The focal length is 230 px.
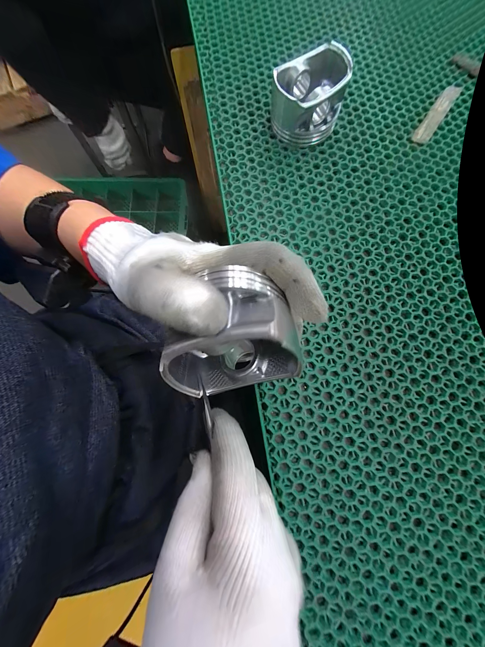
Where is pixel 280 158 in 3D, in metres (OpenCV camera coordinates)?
(0.044, -0.192, 0.263)

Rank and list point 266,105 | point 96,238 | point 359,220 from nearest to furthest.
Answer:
point 96,238, point 359,220, point 266,105

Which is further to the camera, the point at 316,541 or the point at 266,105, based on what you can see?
the point at 266,105

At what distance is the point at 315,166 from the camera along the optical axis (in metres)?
0.259

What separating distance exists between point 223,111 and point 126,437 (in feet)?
1.303

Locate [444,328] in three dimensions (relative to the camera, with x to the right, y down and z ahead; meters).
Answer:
(0.199, 0.005, 0.222)

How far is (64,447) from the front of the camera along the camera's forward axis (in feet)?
0.515

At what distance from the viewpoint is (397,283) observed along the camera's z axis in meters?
0.232

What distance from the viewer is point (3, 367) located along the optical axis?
0.426 ft

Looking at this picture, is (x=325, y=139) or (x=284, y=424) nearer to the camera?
(x=284, y=424)

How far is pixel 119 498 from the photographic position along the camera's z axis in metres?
0.240

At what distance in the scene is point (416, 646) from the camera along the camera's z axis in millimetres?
175

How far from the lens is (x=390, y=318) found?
22.6cm

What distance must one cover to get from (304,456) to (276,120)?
1.186 ft

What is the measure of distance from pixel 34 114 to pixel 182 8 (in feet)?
3.173

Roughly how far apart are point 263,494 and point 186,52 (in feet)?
2.858

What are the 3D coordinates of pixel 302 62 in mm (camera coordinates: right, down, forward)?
(61, -265, 230)

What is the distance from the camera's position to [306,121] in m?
0.241

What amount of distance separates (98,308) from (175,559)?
336mm

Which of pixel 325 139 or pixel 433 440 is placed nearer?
pixel 433 440

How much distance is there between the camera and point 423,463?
20.1cm

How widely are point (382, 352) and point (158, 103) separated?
0.998 meters

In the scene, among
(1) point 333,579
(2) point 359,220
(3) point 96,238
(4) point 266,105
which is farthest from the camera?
(4) point 266,105
